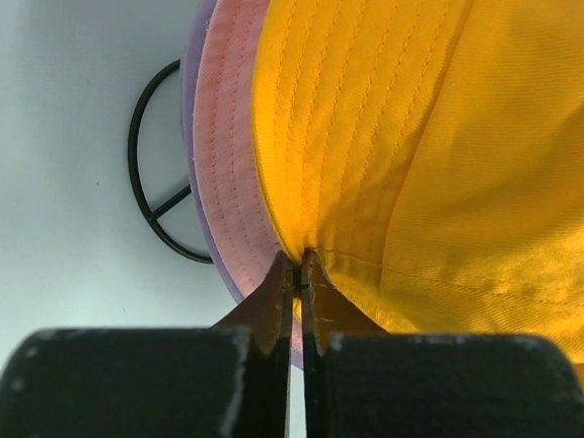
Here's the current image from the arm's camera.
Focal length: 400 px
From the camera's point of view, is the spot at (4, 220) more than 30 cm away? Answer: no
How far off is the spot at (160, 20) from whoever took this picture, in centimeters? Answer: 23.4 cm
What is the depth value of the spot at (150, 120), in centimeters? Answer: 23.2 cm
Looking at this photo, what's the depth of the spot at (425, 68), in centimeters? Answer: 13.0 cm
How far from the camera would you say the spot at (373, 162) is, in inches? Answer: 5.4 in
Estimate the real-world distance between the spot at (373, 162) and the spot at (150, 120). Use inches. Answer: 6.0 in
